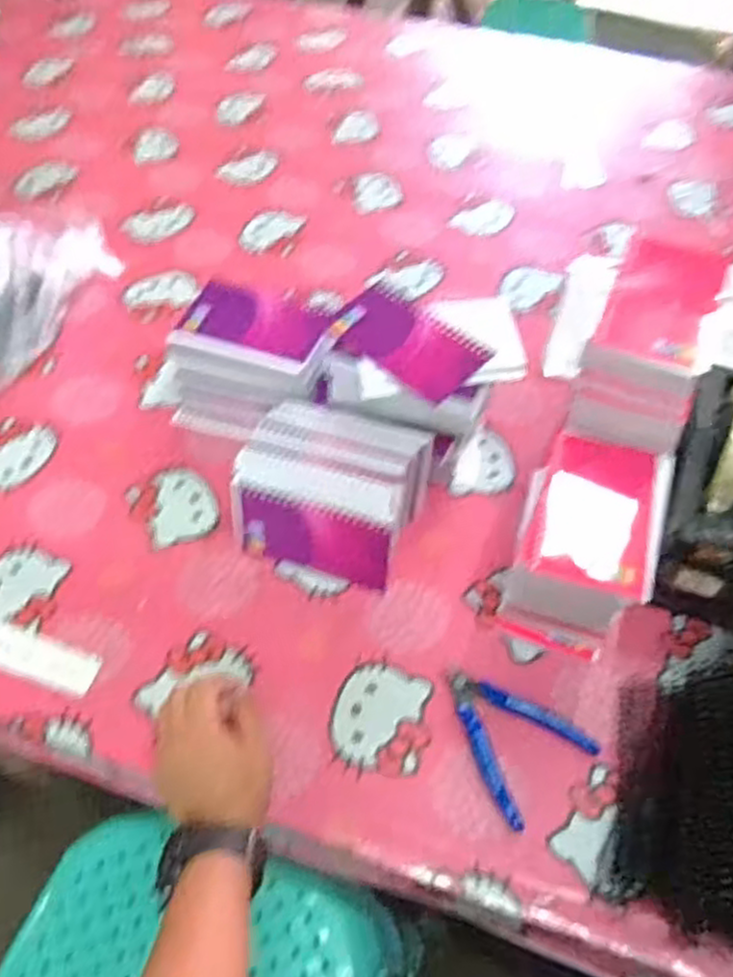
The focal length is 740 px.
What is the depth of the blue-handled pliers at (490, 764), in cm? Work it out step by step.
Edges: (457, 674), (519, 833)
Real size across the line of sight ≈ 12.7 cm
Size in the image = √((519 − 457)² + (833 − 674)²) = 171 px
Distance from the camera = focal length × real size ÷ size in the image = 740 × 12.7 ÷ 171 = 55.0 cm
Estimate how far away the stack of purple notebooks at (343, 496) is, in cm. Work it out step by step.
Edges: (233, 460), (418, 510)
Real size across the line of sight ≈ 16.1 cm
Size in the image = √((418 − 233)² + (510 − 460)²) = 192 px
Distance from the camera = focal length × real size ÷ size in the image = 740 × 16.1 ÷ 192 = 62.1 cm
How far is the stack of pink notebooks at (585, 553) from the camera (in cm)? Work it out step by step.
Edges: (613, 444), (566, 643)
Real size across the line of sight ≈ 16.0 cm
Size in the image = √((613 − 566)² + (643 − 444)²) = 204 px
Distance from the camera = focal length × real size ÷ size in the image = 740 × 16.0 ÷ 204 = 58.0 cm
